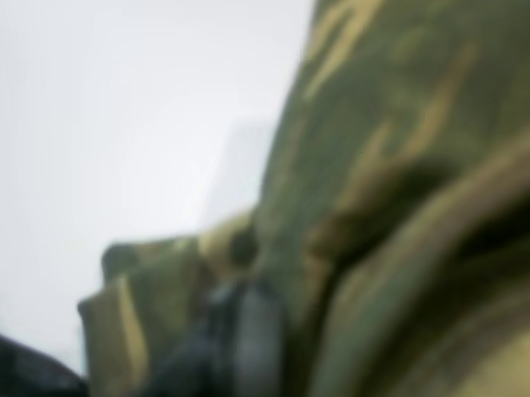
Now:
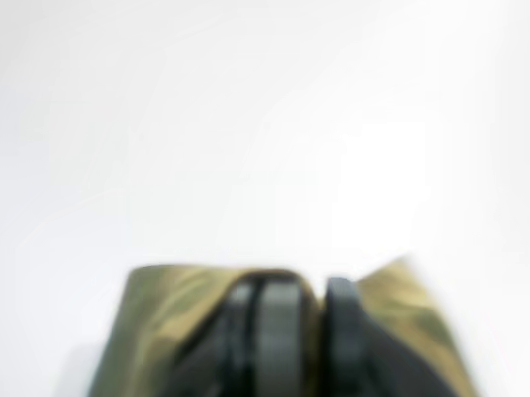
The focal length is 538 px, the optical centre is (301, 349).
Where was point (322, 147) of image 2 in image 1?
out of view
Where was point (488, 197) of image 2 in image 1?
out of view
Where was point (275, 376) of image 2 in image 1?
moved
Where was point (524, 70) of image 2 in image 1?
out of view
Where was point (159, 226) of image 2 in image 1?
out of view
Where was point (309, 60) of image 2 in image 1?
out of view
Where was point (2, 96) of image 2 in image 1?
out of view
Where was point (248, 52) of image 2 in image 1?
out of view
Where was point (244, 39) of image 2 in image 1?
out of view
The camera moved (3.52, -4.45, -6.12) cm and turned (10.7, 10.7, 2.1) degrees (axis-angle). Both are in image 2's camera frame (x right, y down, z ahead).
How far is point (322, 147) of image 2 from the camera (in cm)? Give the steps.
Match in image 1: out of view, so can't triangulate
Depth by eye ≈ 27.5 cm
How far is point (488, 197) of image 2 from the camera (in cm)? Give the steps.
Match in image 1: out of view, so can't triangulate
Depth by eye ≈ 26.8 cm
